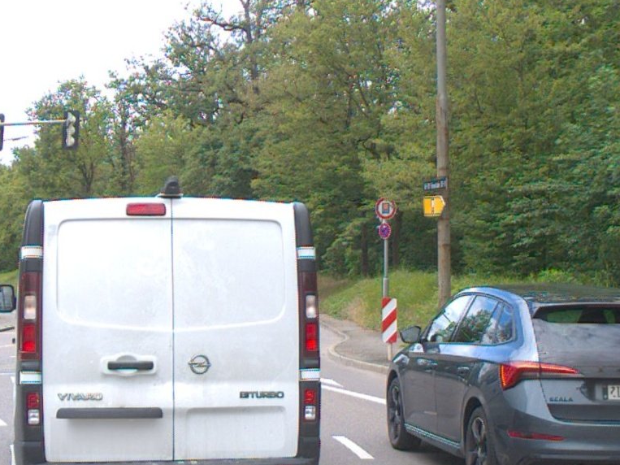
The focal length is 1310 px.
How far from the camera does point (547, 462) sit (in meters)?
8.43

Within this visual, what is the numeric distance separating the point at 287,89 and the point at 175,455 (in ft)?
172

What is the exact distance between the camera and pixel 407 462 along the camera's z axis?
10.9 meters

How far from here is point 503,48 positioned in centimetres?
3257

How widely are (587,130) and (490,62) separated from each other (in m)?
2.73

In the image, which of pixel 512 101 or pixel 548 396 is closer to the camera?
pixel 548 396

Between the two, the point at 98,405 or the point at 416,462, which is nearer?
the point at 98,405

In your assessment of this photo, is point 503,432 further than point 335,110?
No

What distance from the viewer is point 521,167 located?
103 ft

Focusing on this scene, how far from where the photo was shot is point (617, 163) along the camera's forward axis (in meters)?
26.6

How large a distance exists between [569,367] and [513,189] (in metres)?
21.2

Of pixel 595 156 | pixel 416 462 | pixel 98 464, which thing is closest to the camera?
pixel 98 464

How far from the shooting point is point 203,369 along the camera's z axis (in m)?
7.38

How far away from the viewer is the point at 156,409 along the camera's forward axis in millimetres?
7348

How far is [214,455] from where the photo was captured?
24.2 ft

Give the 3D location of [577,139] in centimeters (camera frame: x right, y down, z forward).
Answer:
(606, -200, 3047)

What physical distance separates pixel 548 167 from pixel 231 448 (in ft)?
79.6

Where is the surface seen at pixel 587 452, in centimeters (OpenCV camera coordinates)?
(174, 132, 836)

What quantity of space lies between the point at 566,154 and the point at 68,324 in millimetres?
25355

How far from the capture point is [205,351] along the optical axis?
24.2 feet

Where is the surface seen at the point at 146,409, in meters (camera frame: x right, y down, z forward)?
(-0.92, 0.95, 7.32)

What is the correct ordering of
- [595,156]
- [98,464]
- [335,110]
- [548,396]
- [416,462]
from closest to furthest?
[98,464] → [548,396] → [416,462] → [595,156] → [335,110]

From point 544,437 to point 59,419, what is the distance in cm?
320
